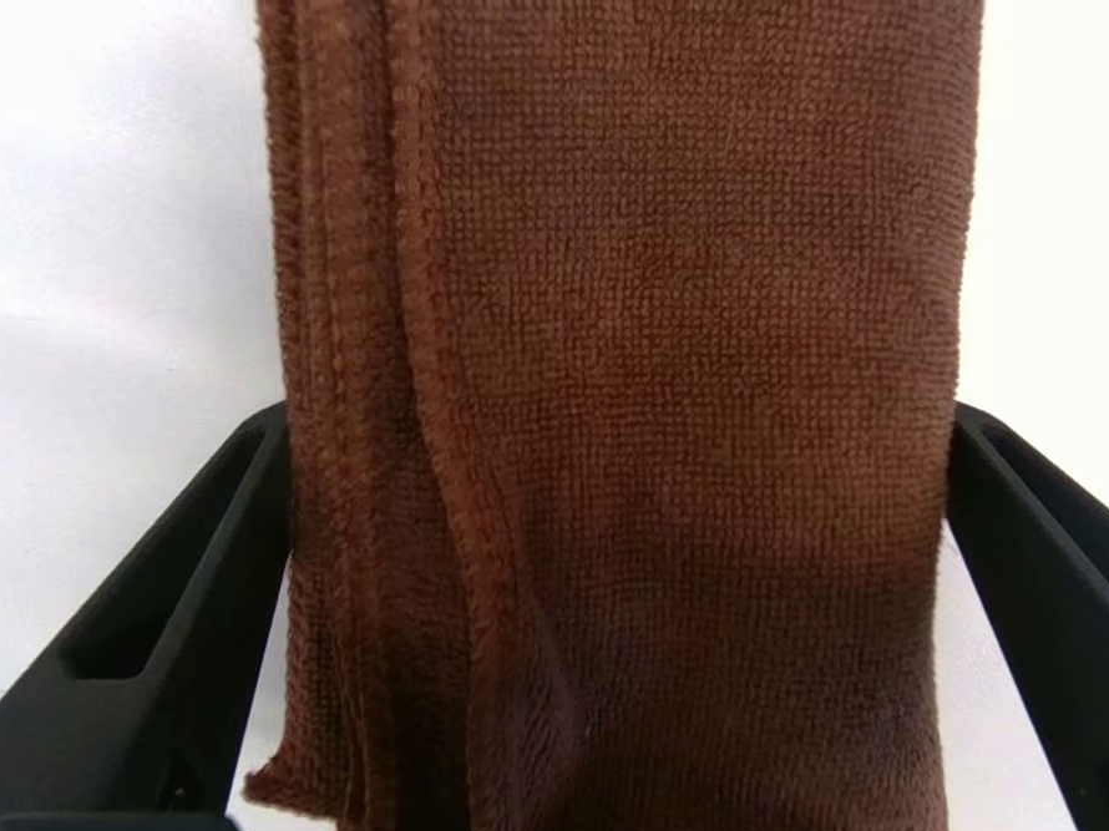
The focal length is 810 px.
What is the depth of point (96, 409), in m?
0.150
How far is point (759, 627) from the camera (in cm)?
10.0
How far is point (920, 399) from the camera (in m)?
0.096
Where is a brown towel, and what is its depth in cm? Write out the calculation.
Pixel: (623, 197)
Opposite edges: (292, 435), (946, 446)
Size in the image = √((946 - 292)² + (446 - 435)²) = 654 px
True size ≈ 8.0 cm
Distance = focal length × true size / size in the image = 810 × 8.0 / 654 = 9.9 cm
